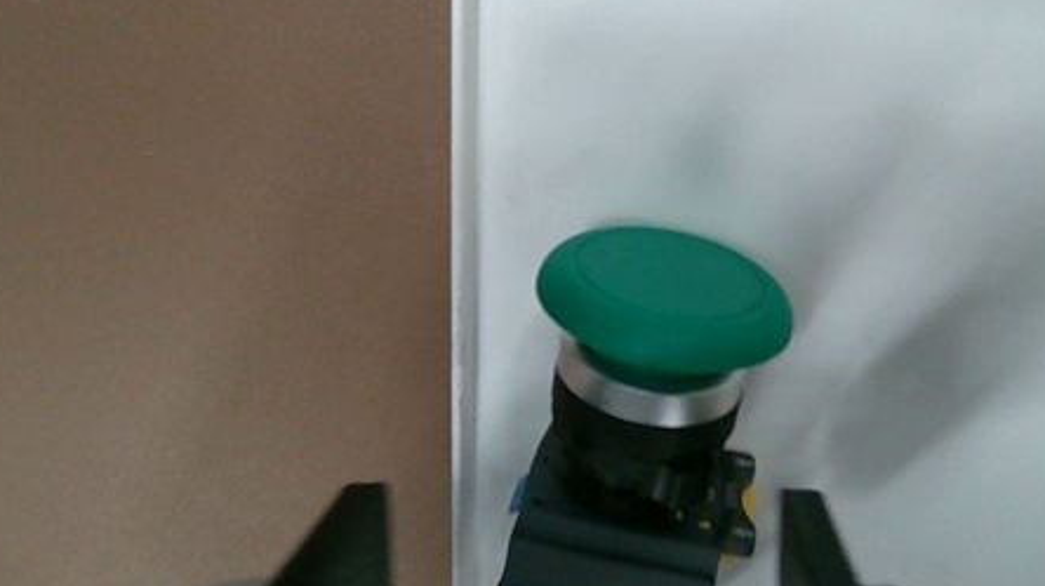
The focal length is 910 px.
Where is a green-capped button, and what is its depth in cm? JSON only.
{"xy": [671, 311], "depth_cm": 14.2}
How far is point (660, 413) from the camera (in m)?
0.143
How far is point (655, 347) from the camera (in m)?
0.139
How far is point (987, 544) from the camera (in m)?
0.179
